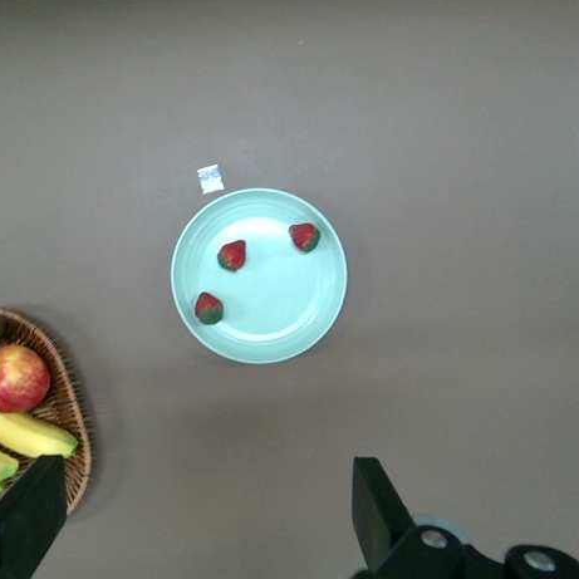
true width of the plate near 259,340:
7.8 inches
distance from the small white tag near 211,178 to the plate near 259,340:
7.7 inches
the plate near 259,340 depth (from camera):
22.3 inches
